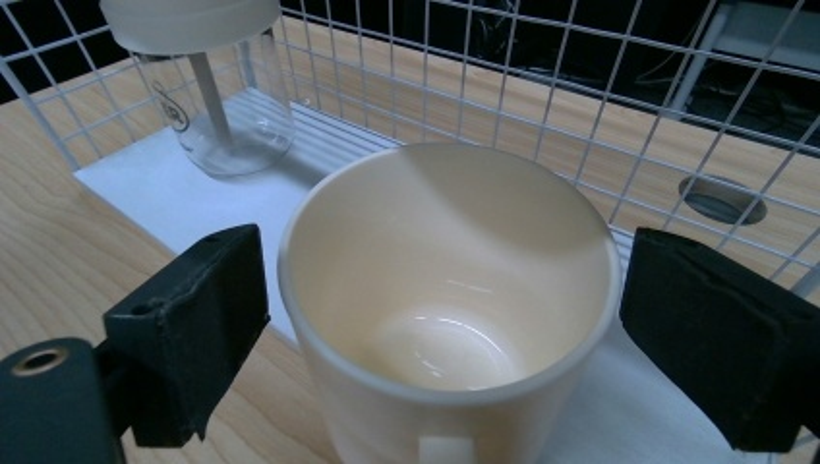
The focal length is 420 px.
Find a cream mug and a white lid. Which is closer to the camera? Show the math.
Cream mug: pixel (451, 265), depth ≈ 15.5 cm
White lid: pixel (157, 26), depth ≈ 18.9 cm
Comparison: 15.5 < 18.9
Answer: cream mug
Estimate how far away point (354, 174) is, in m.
0.12
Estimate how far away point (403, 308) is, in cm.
16.5
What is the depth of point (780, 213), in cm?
26.2
